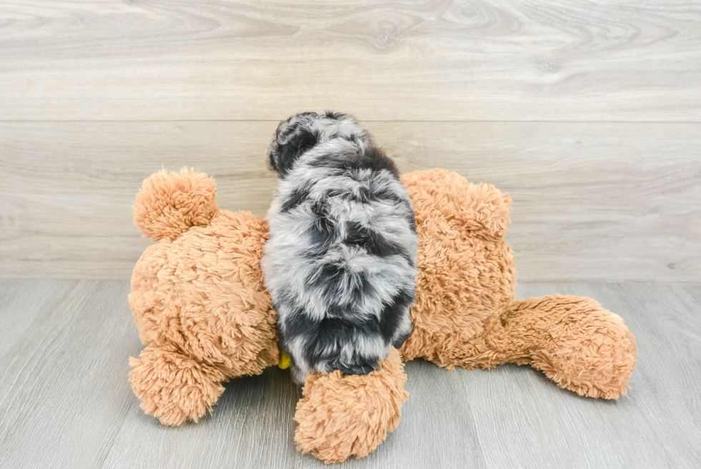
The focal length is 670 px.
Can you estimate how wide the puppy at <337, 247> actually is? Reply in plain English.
Probably around 14.2 cm.
